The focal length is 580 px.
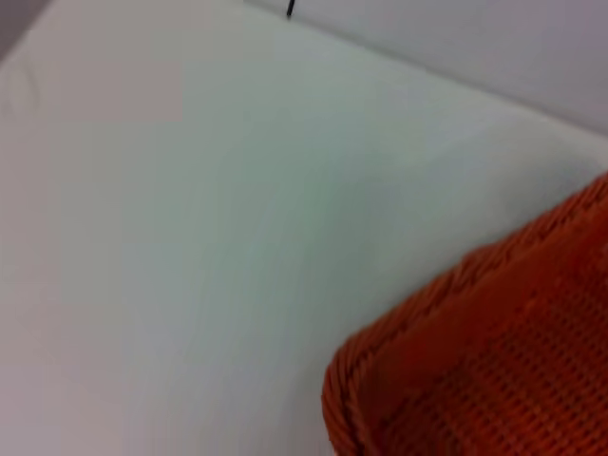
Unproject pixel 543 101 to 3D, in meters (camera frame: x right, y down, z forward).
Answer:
(0.199, -0.105, 0.473)

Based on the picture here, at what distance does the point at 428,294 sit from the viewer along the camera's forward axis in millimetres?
269

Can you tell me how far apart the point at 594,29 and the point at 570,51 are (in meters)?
0.02

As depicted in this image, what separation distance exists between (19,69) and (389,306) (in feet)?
0.90

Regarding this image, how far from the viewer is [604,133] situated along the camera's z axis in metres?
0.48

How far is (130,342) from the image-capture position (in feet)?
1.00

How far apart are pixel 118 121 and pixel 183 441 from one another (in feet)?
0.65

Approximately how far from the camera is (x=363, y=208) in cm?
38.4

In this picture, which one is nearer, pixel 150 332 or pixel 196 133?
pixel 150 332

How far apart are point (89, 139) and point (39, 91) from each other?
0.05 meters

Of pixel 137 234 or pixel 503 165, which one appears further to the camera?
pixel 503 165

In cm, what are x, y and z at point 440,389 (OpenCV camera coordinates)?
(8.1, 9.1, 33.0)

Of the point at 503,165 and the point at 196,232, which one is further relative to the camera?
the point at 503,165

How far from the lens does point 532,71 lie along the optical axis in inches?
17.92

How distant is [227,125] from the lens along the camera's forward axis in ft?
1.27

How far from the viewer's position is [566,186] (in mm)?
441

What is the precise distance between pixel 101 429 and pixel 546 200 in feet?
1.10

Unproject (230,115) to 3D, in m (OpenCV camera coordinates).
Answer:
(-0.046, -0.078, 0.393)

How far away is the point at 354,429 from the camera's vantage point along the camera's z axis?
233 mm

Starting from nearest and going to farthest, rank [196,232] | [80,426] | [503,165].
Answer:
[80,426]
[196,232]
[503,165]

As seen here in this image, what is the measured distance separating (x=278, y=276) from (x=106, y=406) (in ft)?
0.38

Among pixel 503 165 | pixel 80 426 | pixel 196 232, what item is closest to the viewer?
pixel 80 426

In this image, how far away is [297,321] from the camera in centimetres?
33.3
